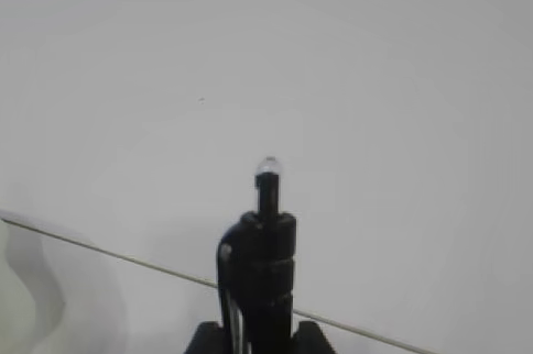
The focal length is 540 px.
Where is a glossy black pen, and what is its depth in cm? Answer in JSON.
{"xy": [258, 301], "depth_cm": 10.4}
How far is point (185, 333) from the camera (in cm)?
34.0
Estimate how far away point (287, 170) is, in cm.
42.6
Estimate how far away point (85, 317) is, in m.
0.350
